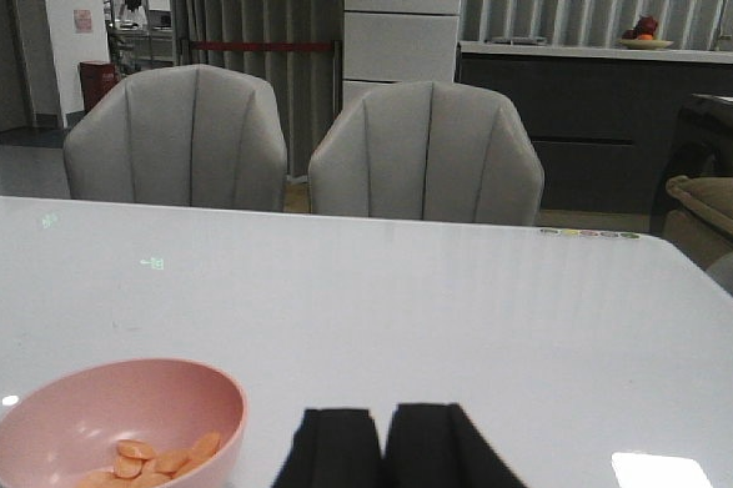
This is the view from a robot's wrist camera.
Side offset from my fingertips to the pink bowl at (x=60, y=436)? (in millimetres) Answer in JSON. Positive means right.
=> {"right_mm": -181}
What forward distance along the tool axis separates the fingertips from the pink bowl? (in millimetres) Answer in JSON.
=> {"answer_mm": 203}
